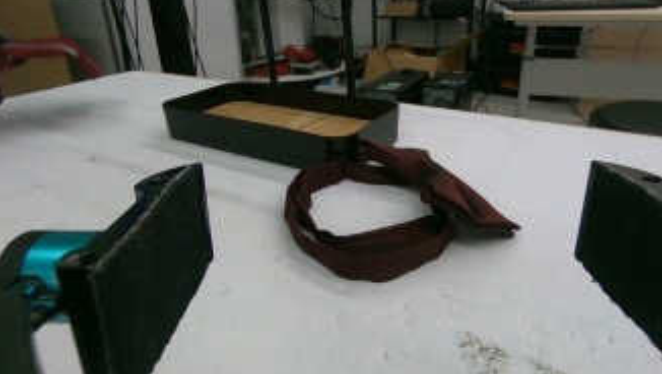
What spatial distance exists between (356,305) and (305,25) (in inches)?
129.49

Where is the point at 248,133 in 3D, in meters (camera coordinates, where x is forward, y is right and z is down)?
(0.341, -0.063, -0.042)

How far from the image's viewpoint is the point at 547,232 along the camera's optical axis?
0.237 meters

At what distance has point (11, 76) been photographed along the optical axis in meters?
1.727

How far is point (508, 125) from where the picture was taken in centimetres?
39.3

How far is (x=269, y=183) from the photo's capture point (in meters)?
0.308

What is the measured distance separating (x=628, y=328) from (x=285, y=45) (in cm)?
300.6

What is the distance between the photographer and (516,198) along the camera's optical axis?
27.4 cm

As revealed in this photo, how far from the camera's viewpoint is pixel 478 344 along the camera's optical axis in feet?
0.563

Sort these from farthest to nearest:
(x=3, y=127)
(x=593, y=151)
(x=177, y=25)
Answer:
(x=177, y=25) > (x=3, y=127) > (x=593, y=151)

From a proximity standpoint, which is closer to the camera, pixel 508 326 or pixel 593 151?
pixel 508 326

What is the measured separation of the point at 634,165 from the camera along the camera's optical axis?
0.307 m

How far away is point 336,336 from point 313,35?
10.878 feet

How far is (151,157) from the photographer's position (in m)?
0.362

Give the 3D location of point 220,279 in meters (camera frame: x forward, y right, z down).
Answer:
(0.216, -0.053, 0.044)

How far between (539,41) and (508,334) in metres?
2.670

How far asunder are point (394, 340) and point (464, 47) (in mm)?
2716

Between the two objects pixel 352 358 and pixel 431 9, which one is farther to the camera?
pixel 431 9

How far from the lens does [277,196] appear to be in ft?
0.954

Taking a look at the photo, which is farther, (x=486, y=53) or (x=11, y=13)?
(x=486, y=53)

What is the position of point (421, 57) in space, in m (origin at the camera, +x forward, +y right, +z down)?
(2.484, 0.519, -0.740)

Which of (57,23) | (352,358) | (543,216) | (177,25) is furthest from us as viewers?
(57,23)

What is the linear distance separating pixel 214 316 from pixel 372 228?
0.098 metres
